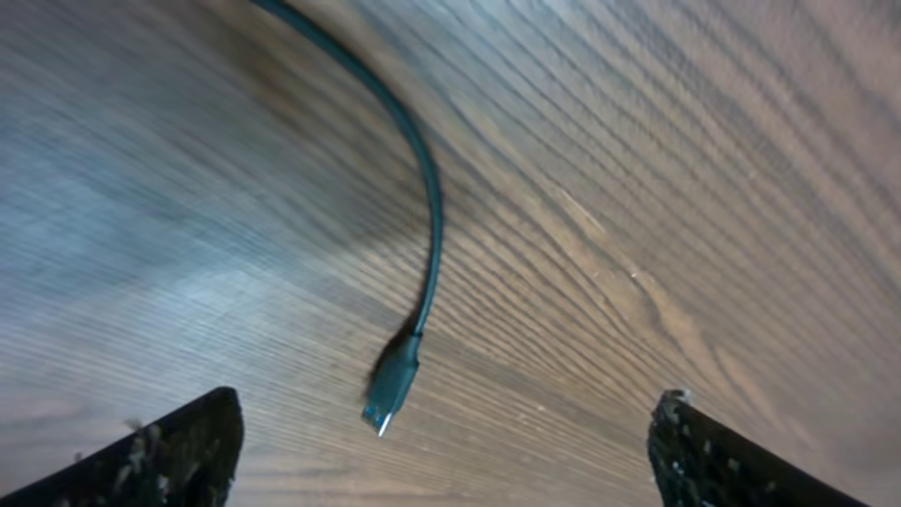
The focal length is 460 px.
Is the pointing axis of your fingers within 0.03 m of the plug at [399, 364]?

Nope.

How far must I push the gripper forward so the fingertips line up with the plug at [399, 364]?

6.9 cm.

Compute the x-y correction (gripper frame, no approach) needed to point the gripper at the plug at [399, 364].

Left 2.0 cm / down 4.3 cm.

